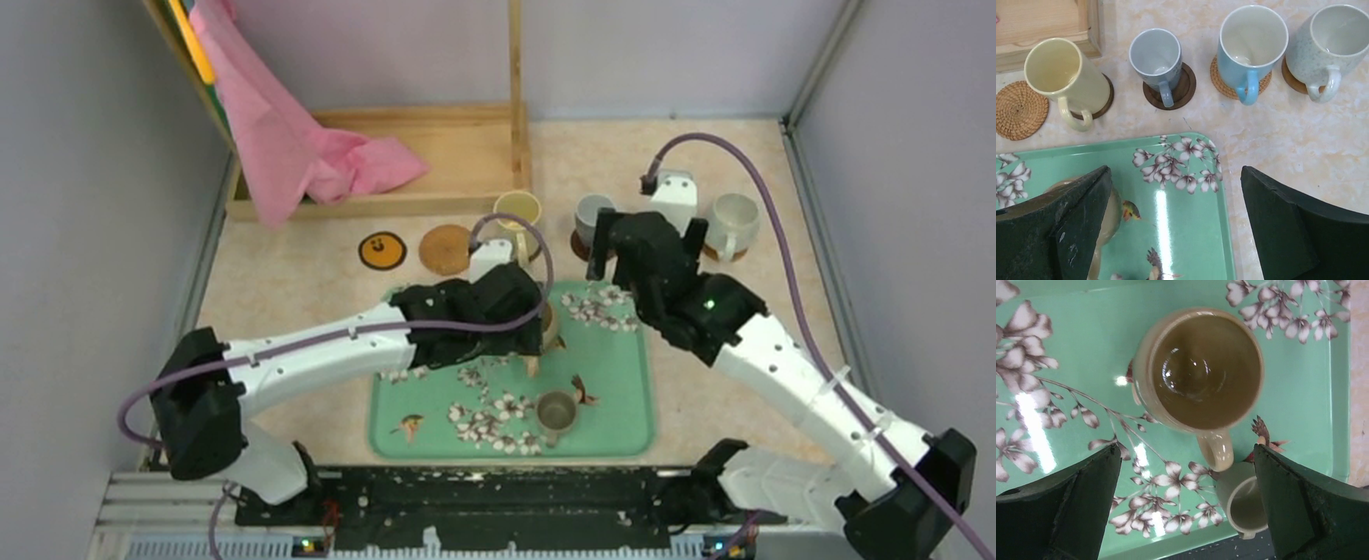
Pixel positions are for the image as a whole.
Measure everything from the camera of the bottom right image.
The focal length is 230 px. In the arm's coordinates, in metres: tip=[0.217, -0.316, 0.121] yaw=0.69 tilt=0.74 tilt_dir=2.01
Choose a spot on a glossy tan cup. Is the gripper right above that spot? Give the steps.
Glossy tan cup: pixel (1200, 367)
Where the gripper would land: (1167, 423)
Offset right in the picture ≈ 0.033 m
Offset up in the picture ≈ 0.059 m
Picture right, in the arm's axes = (cos(yaw), sin(yaw)) = (cos(0.69), sin(0.69)) = (0.771, 0.637)
Picture up, in the arm's axes = (-sin(yaw), cos(yaw)) = (-0.637, 0.771)
Move = offset right × picture right + offset up × picture up = 0.033 × (0.771, 0.637) + 0.059 × (-0.637, 0.771) = (-0.012, 0.067) m
Target = tip + move = (0.217, -0.316) + (-0.012, 0.067) = (0.205, -0.249) m
Distance to move = √((-0.012)² + 0.067²) = 0.068 m
Lined up (within 0.02 m)? 0.068 ≥ 0.02, so no
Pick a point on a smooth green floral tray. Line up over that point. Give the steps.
Smooth green floral tray: pixel (1084, 356)
Where the gripper would land: (1167, 423)
Offset right in the picture ≈ -0.080 m
Offset up in the picture ≈ 0.070 m
Picture right, in the arm's axes = (cos(yaw), sin(yaw)) = (cos(0.69), sin(0.69)) = (0.771, 0.637)
Picture up, in the arm's axes = (-sin(yaw), cos(yaw)) = (-0.637, 0.771)
Move = offset right × picture right + offset up × picture up = -0.080 × (0.771, 0.637) + 0.070 × (-0.637, 0.771) = (-0.106, 0.003) m
Target = tip + move = (0.217, -0.316) + (-0.106, 0.003) = (0.111, -0.313) m
Distance to move = √((-0.106)² + 0.003²) = 0.106 m
Lined up before the move (within 0.02 m)? 0.106 ≥ 0.02, so no
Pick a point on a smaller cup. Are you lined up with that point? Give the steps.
Smaller cup: pixel (1246, 499)
Where the gripper would land: (1167, 423)
Offset right in the picture ≈ 0.092 m
Offset up in the picture ≈ -0.096 m
Picture right, in the arm's axes = (cos(yaw), sin(yaw)) = (cos(0.69), sin(0.69)) = (0.771, 0.637)
Picture up, in the arm's axes = (-sin(yaw), cos(yaw)) = (-0.637, 0.771)
Move = offset right × picture right + offset up × picture up = 0.092 × (0.771, 0.637) + (-0.096) × (-0.637, 0.771) = (0.132, -0.015) m
Target = tip + move = (0.217, -0.316) + (0.132, -0.015) = (0.349, -0.331) m
Distance to move = √(0.132² + (-0.015)²) = 0.133 m
Lined up (within 0.02 m)? 0.133 ≥ 0.02, so no
